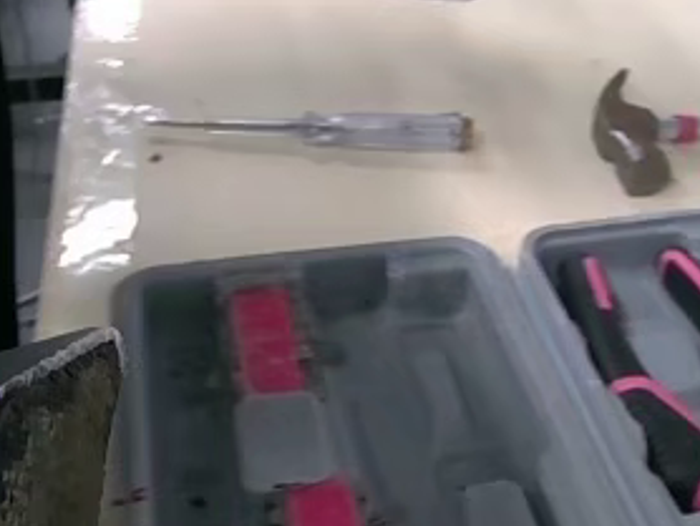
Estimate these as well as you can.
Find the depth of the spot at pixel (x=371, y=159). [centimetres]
roughly 38.6 cm

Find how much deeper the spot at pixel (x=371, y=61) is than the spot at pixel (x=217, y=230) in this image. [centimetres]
roughly 9.6 cm

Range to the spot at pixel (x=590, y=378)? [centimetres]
roughly 26.6 cm

